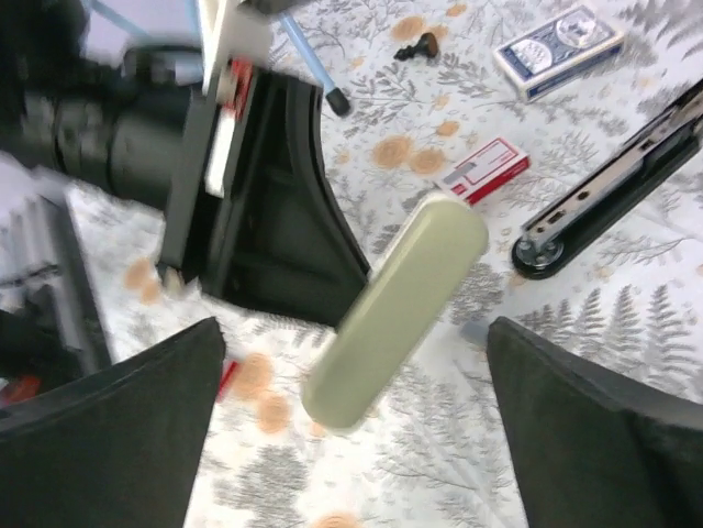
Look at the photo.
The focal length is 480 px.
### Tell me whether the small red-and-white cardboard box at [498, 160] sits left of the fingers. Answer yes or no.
no

